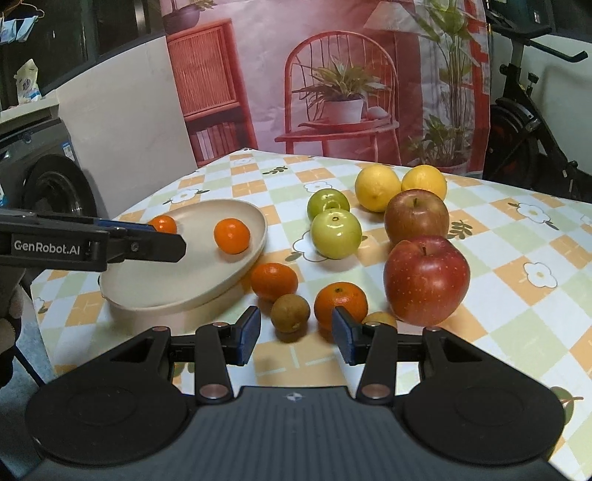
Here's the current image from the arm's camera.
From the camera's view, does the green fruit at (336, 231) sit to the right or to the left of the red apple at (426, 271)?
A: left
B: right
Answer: A
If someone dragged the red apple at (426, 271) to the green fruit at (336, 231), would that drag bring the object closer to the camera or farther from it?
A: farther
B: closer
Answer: A
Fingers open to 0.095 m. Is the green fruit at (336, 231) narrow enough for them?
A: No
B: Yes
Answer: B
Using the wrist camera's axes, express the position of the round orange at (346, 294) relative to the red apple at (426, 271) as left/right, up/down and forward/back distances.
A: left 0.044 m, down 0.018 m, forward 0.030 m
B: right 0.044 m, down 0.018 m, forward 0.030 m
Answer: A
